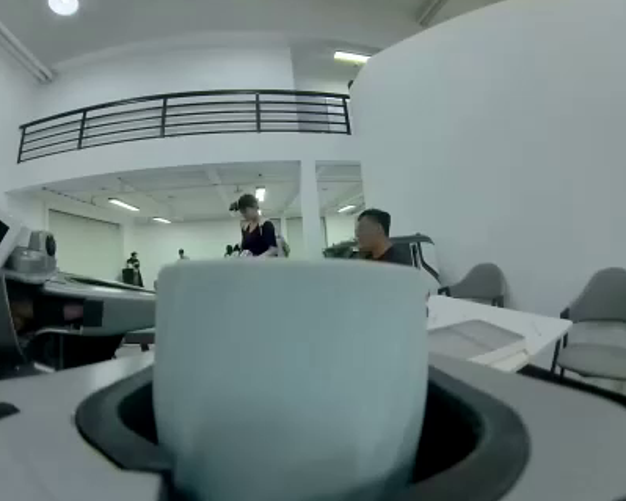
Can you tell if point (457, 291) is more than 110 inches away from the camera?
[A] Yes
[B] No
B

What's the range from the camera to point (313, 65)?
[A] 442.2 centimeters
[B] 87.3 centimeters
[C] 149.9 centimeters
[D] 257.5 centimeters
A

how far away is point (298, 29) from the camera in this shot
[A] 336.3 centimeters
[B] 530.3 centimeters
A

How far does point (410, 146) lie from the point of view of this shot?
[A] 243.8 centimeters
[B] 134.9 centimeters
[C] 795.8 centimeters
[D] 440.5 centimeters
A

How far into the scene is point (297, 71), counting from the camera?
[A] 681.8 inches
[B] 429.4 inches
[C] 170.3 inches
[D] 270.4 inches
C

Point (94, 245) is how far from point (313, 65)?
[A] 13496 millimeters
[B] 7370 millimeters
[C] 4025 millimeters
B

